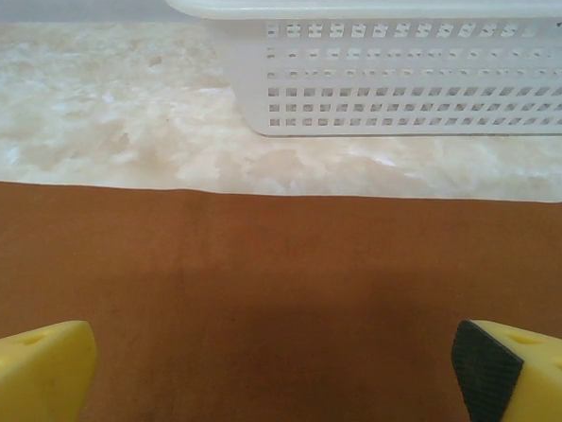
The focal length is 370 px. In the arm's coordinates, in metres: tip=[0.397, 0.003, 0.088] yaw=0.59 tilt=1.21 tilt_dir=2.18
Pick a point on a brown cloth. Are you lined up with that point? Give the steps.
Brown cloth: at (232, 307)
Spot straight below the gripper: (282, 416)
Error right in the image: about -0.023 m
Error up in the image: about 0.046 m
Image right, in the arm's axes = (cos(yaw), sin(yaw)) = (cos(0.59), sin(0.59)) = (0.831, 0.556)
Image up, in the arm's axes = (-sin(yaw), cos(yaw)) = (-0.556, 0.831)
Move = error right * image right + error up * image up = -0.023 * (0.831, 0.556) + 0.046 * (-0.556, 0.831) = (-0.045, 0.025) m
New position = tip + move = (0.397, 0.003) + (-0.045, 0.025) = (0.352, 0.028) m
Length of the move = sqrt((-0.045)^2 + 0.025^2) = 0.051 m
Lined up (within 0.02 m)? 0.051 >= 0.02, so no
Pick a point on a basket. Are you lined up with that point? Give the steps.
Basket: at (329, 50)
Spot straight below the gripper: (282, 416)
Error right in the image: about 0.028 m
Error up in the image: about 0.156 m
Image right, in the arm's axes = (cos(yaw), sin(yaw)) = (cos(0.59), sin(0.59)) = (0.831, 0.556)
Image up, in the arm's axes = (-sin(yaw), cos(yaw)) = (-0.556, 0.831)
Move = error right * image right + error up * image up = 0.028 * (0.831, 0.556) + 0.156 * (-0.556, 0.831) = (-0.063, 0.145) m
New position = tip + move = (0.397, 0.003) + (-0.063, 0.145) = (0.334, 0.148) m
Length of the move = sqrt((-0.063)^2 + 0.145^2) = 0.158 m
Lined up (within 0.02 m)? 0.158 >= 0.02, so no
